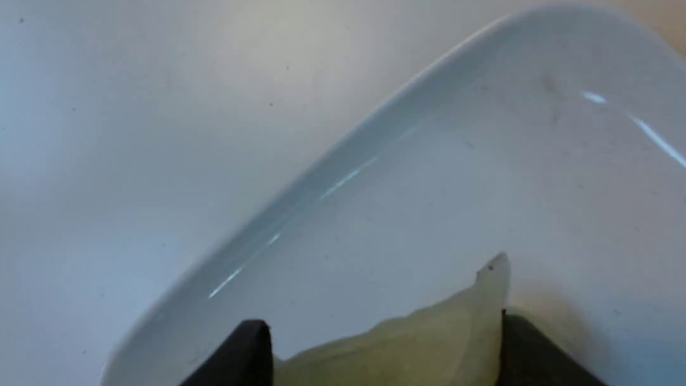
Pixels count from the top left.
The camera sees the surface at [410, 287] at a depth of 19.7 centimeters.
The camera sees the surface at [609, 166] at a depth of 17.8 centimeters.
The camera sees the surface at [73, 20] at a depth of 23.4 centimeters.
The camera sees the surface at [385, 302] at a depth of 20.0 centimeters.
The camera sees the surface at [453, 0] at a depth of 19.5 centimeters.
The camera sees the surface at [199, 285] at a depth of 21.4 centimeters.
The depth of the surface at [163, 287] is 22.8 centimeters.
